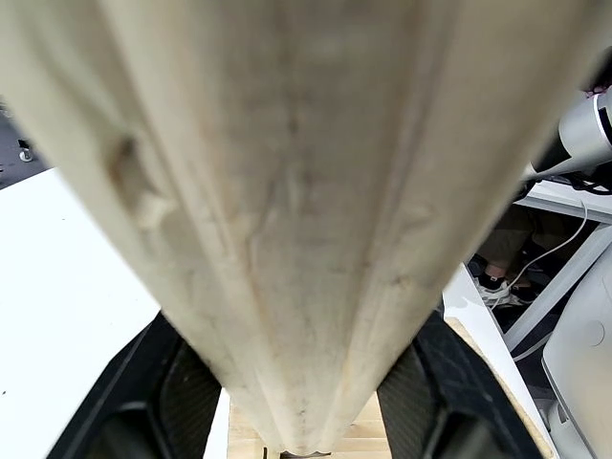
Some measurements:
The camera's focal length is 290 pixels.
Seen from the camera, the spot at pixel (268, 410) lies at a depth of 8 centimetres.
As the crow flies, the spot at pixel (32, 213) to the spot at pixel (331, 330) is 47 centimetres.
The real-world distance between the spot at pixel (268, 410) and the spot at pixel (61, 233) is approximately 39 centimetres.
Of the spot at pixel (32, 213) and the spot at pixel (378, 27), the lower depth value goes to the spot at pixel (378, 27).
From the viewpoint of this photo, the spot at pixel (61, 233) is 35 centimetres away.
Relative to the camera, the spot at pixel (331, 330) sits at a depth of 6 centimetres.
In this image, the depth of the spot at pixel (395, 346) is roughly 6 centimetres.
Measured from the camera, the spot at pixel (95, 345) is 25 centimetres away.
